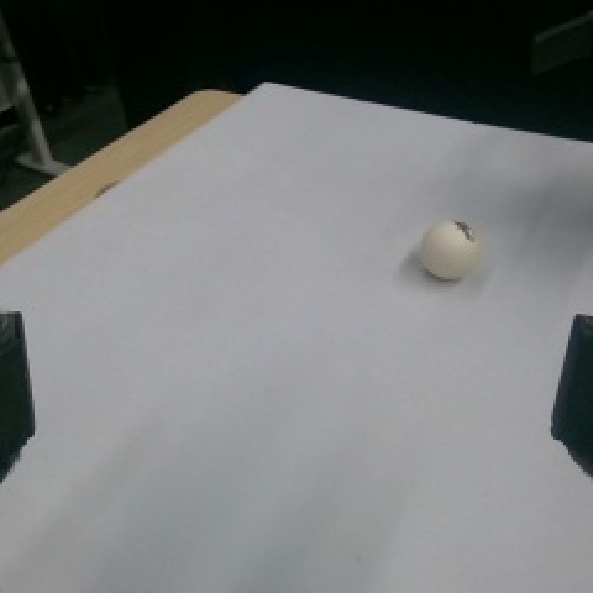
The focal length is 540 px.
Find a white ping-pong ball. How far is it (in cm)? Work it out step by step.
Pixel: (450, 248)
Endpoints: (429, 229), (471, 271)
Apparent span = √((471 - 429)² + (271 - 229)²) = 59 px
Physical span ≈ 3.9 cm
Distance from the camera = focal length · physical span / apparent span = 540 · 3.9 / 59 = 35.7 cm
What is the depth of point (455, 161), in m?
0.50
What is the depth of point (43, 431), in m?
0.31
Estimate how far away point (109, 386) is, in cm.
33.3
